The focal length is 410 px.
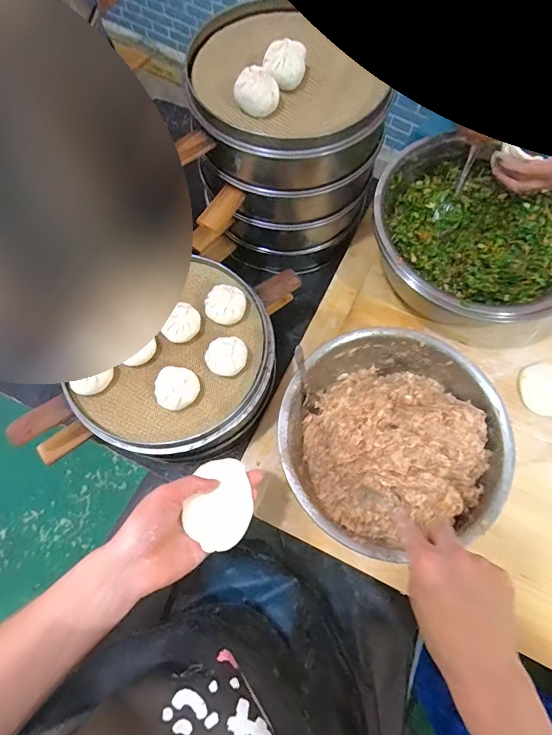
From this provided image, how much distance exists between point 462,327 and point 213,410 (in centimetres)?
39.6

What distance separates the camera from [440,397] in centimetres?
52.7

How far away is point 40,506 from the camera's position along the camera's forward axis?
1.247 metres

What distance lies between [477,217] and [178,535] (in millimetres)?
581

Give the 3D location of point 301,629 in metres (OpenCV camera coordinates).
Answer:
(0.029, 0.295, 0.463)

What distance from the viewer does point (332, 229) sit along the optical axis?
2.043 ft

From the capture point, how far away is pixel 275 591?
19.45 inches

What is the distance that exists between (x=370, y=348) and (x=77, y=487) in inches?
43.10

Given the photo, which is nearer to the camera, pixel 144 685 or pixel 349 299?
pixel 144 685

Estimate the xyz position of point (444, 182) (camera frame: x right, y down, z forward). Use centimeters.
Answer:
(25.3, -27.8, 61.7)

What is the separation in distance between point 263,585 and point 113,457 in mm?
933

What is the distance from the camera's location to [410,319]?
62.9 cm

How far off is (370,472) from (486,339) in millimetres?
289

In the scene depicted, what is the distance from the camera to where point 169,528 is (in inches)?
14.42

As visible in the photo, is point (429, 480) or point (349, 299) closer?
point (429, 480)

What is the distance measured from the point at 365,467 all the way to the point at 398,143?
0.454m

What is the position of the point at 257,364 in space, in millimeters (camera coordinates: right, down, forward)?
(-22, -3, 495)

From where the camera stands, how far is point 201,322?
20.33 inches

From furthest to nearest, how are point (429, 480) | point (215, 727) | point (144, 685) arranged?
1. point (429, 480)
2. point (144, 685)
3. point (215, 727)

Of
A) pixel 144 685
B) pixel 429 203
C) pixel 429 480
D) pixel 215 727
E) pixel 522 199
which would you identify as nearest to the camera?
pixel 215 727

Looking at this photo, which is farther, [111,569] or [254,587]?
[254,587]

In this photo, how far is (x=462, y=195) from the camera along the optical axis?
60.2 cm

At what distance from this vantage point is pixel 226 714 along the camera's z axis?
286 mm
